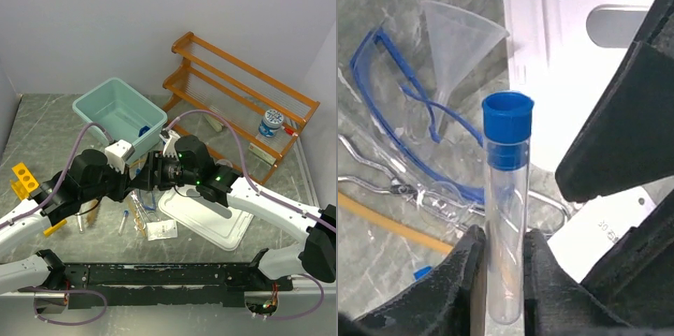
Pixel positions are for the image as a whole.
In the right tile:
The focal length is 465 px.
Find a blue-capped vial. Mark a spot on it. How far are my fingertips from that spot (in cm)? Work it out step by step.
Where the fingertips would meet: at (508, 236), depth: about 14.9 cm
Blue-capped vial: at (506, 201), depth: about 13.2 cm
Ahead = object depth - fingertip depth = 13.2 - 14.9 = -1.7 cm
Right of the fingertips: about 0.0 cm
Down from the fingertips: about -1.2 cm
Straight-line distance = sqrt(ahead^2 + right^2 + down^2) = sqrt((-1.7)^2 + 0.0^2 + (-1.2)^2) = 2.1 cm
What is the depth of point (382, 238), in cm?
31.9
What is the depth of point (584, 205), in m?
0.350
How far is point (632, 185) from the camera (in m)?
0.147
